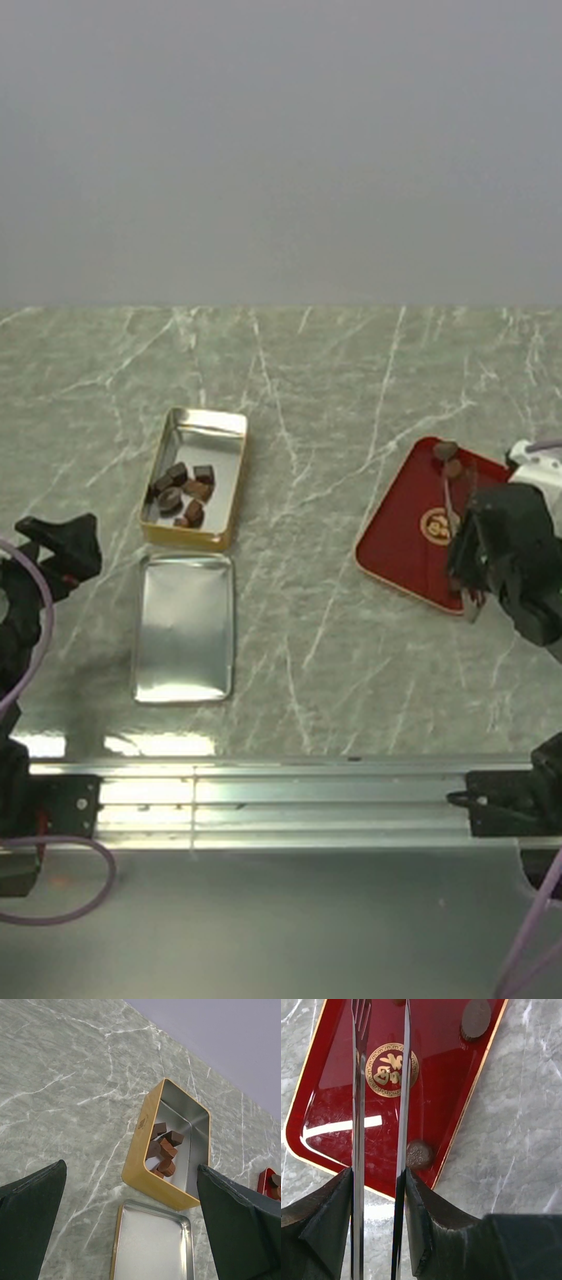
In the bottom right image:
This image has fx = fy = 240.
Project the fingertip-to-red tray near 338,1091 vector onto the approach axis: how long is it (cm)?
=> About 12.9cm
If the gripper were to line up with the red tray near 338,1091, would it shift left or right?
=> Left
